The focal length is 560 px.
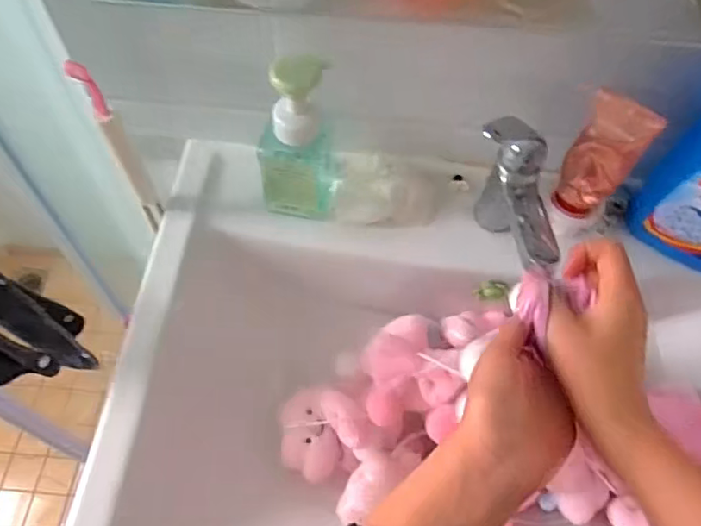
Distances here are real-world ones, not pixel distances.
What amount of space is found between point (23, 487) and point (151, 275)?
3.789ft

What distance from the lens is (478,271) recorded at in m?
0.612

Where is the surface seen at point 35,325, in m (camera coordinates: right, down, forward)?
(-0.315, 0.063, 0.558)

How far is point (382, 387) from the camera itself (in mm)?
530

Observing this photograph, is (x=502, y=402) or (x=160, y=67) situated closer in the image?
(x=502, y=402)

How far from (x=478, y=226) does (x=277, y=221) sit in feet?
0.719

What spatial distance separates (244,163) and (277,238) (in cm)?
9.9

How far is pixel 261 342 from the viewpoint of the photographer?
0.613 meters

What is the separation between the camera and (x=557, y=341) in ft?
1.121

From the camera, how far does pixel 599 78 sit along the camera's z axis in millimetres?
552

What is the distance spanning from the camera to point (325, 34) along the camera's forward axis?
1.900 ft

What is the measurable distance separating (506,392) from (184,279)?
0.366 metres

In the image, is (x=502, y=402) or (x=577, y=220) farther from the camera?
(x=577, y=220)

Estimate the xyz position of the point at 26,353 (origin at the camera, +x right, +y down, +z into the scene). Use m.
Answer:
(-0.321, 0.089, 0.553)

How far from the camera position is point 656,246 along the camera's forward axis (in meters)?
0.605

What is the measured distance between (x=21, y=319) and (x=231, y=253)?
21.2 cm

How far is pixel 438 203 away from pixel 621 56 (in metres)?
0.224

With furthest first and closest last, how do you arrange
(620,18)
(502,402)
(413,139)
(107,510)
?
1. (413,139)
2. (620,18)
3. (107,510)
4. (502,402)

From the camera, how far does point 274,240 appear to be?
608 mm

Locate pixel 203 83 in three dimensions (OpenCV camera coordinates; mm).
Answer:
(-158, -192, 596)

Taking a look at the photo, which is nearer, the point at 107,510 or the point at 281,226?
the point at 107,510

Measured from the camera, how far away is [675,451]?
30.9cm

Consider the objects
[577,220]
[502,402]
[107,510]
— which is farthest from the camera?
[577,220]
